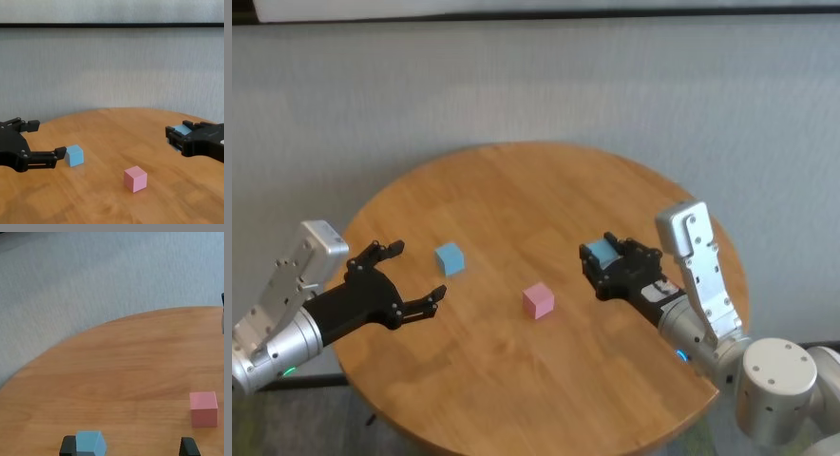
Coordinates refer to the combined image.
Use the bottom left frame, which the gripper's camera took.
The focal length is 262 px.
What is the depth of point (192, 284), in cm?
97.0
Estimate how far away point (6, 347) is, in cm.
51.5
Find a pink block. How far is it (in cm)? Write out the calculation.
Pixel: (204, 409)
Endpoints: (203, 391), (203, 426)
Size in pixels = 426 - 391 = 35 px
Real size ≈ 4.2 cm
Depth = focal length * real size / size in pixels = 262 * 4.2 / 35 = 31.4 cm
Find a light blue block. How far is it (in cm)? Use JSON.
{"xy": [91, 449], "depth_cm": 29.0}
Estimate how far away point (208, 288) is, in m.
1.07
